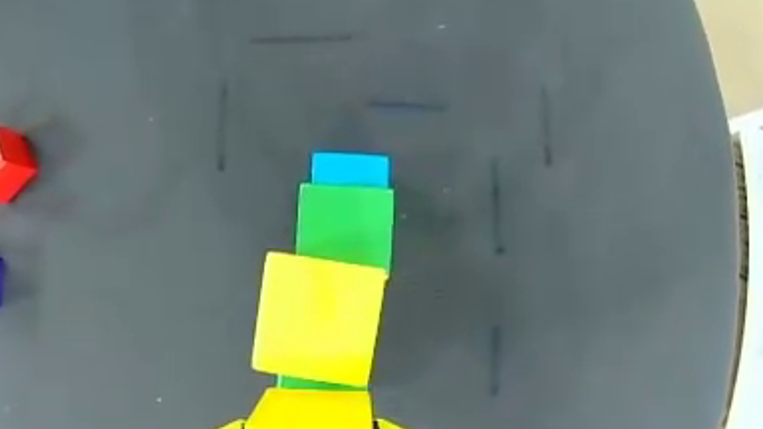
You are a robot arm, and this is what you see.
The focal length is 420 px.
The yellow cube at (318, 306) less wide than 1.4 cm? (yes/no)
No
